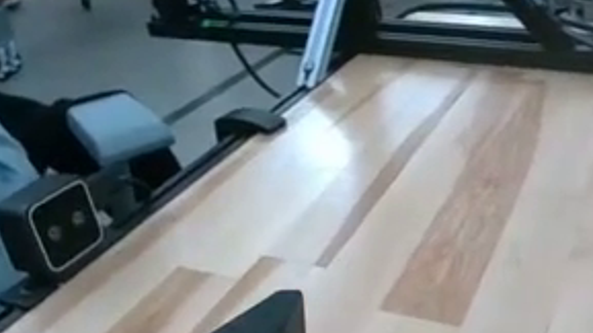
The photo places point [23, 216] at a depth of 39.2 cm.
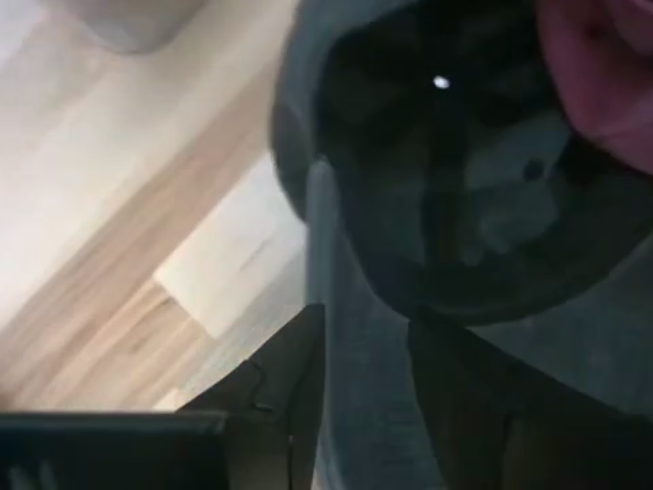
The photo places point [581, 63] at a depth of 16.3 cm.
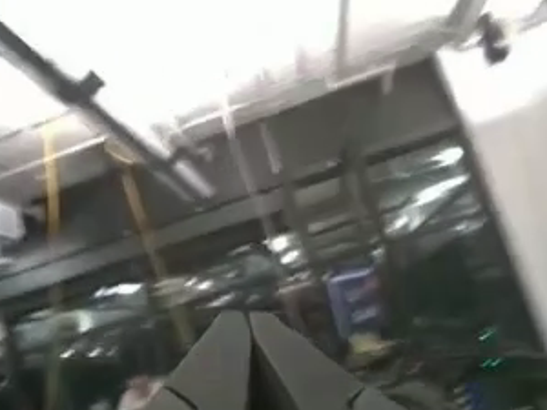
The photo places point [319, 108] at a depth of 458.9 cm.
